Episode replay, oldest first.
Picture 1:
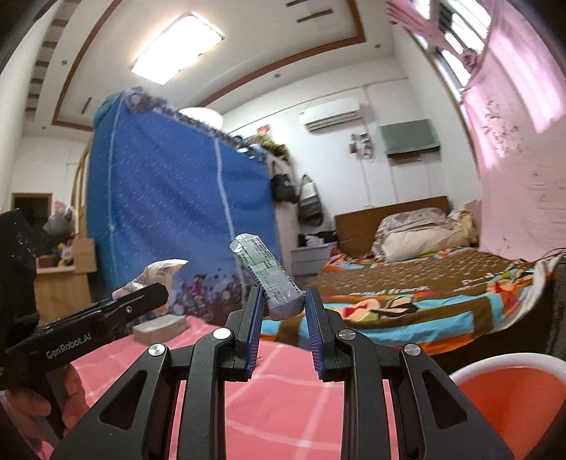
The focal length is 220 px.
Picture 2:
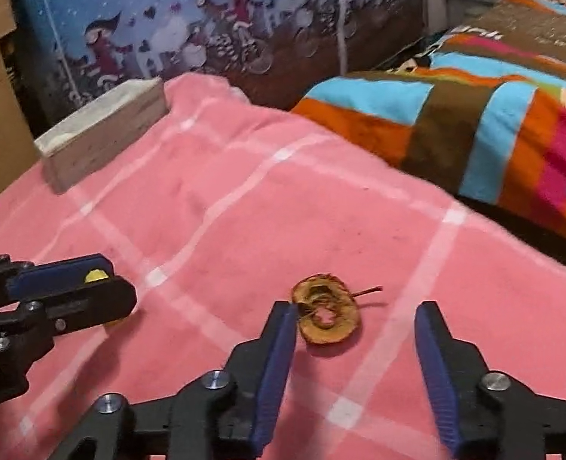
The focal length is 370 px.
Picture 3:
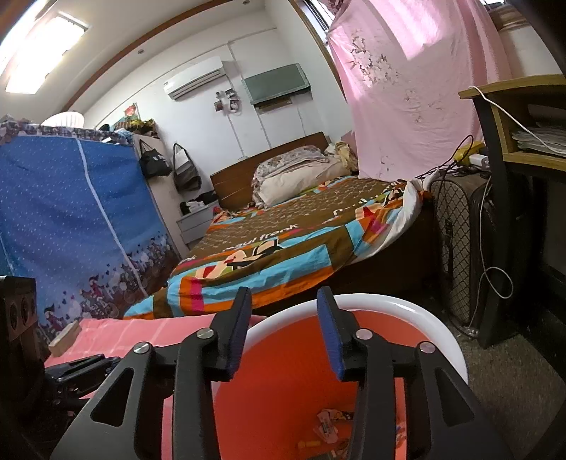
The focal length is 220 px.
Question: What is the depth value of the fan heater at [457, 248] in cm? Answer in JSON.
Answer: {"value_cm": 45}

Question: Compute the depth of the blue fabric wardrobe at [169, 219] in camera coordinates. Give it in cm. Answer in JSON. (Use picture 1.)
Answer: {"value_cm": 96}

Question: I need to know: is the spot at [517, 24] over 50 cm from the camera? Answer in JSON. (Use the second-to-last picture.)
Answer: {"value": true}

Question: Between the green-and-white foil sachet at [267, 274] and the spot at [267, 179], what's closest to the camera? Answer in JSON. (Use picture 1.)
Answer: {"value": "green-and-white foil sachet at [267, 274]"}

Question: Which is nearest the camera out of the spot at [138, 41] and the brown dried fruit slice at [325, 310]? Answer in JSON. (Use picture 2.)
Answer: {"value": "brown dried fruit slice at [325, 310]"}

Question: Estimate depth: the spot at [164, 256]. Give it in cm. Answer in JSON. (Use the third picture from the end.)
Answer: {"value_cm": 90}

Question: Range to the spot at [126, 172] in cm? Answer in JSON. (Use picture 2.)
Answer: {"value_cm": 24}

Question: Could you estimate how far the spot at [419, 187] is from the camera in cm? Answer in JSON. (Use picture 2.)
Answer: {"value_cm": 18}

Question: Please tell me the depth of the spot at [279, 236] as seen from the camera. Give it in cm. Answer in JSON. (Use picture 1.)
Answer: {"value_cm": 211}

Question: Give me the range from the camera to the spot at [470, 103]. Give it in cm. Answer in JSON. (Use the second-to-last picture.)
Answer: {"value_cm": 34}

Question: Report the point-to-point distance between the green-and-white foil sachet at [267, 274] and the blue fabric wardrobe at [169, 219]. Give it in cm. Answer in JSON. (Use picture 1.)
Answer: {"value_cm": 100}

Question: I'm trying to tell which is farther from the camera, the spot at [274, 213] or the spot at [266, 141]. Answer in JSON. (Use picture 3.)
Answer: {"value": "spot at [266, 141]"}

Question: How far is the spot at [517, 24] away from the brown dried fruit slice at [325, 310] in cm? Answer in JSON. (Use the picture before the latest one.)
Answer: {"value_cm": 109}

